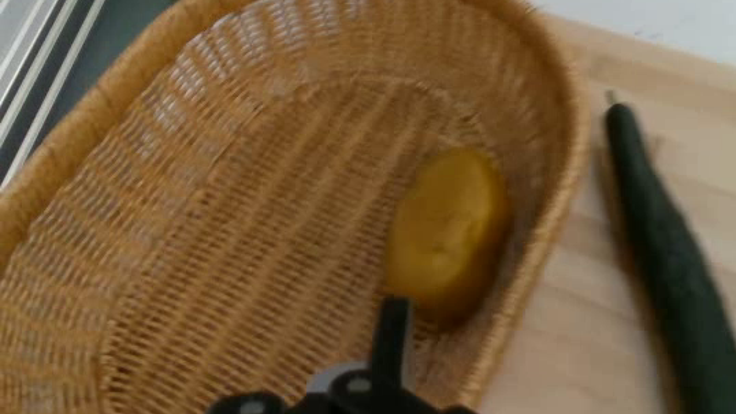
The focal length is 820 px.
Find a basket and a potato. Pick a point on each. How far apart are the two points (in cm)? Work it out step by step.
Basket: at (193, 226), depth ≈ 48.1 cm
Potato: at (452, 224), depth ≈ 39.7 cm
Offset in the image plane ≈ 14.9 cm
Depth offset = 48.1 - 39.7 = 8.4 cm
Total distance = √(offset in the image plane² + depth offset²) = √(14.9² + 8.4²) = 17.1 cm
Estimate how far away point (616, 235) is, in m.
0.461
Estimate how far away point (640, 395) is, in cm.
40.9
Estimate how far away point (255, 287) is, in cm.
45.5
